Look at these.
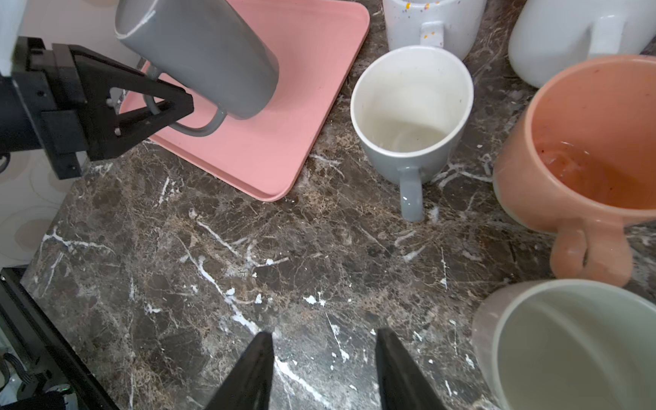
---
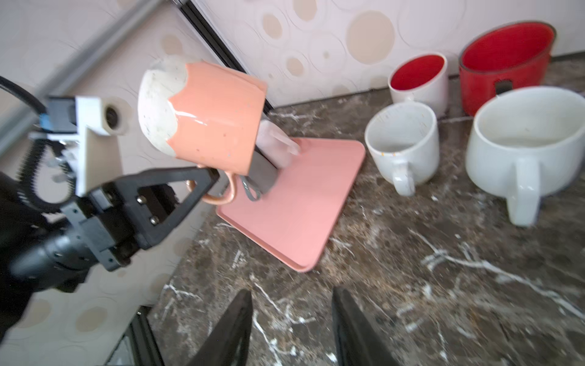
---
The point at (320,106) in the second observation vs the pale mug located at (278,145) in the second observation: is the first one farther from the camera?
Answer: Yes.
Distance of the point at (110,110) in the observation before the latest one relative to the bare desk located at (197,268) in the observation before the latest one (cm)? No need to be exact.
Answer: roughly 19 centimetres
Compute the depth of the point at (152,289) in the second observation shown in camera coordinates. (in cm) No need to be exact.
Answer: Somewhere near 61 centimetres.
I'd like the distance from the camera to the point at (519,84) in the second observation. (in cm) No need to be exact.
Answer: I'd say 25 centimetres.
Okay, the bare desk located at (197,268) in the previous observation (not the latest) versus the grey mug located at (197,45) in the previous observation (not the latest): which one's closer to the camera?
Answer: It looks like the grey mug is nearer.
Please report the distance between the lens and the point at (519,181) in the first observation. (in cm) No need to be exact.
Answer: Its depth is about 17 centimetres.
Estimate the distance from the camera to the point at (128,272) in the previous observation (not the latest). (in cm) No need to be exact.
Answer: I'd say 36 centimetres.
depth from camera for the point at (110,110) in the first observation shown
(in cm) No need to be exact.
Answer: Estimated at 19 centimetres.
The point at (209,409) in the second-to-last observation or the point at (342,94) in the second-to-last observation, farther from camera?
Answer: That's the point at (342,94) in the second-to-last observation.
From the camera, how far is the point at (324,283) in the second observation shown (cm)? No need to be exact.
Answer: Maybe 33 centimetres.
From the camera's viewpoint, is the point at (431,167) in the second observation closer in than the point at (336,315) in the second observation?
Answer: No.
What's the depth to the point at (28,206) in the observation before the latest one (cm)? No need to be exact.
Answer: Roughly 45 centimetres from the viewpoint.
